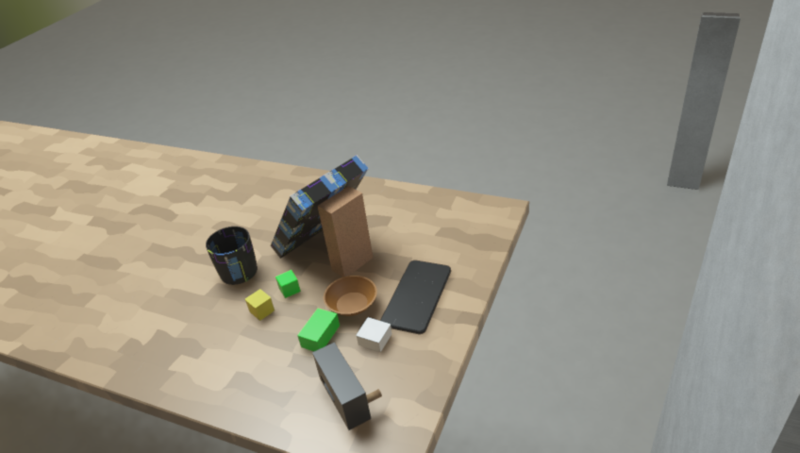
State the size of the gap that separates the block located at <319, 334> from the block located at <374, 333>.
5 cm
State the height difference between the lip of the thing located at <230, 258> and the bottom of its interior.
7 cm
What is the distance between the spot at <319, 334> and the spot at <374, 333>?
8 cm
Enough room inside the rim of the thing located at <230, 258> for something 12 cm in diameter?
no
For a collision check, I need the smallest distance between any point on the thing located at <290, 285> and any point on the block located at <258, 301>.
3 cm
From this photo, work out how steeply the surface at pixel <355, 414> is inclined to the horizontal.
90°
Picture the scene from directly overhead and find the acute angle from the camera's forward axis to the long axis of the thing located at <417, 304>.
25°
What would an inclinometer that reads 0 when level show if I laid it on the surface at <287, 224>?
90°
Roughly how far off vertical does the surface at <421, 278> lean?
90°
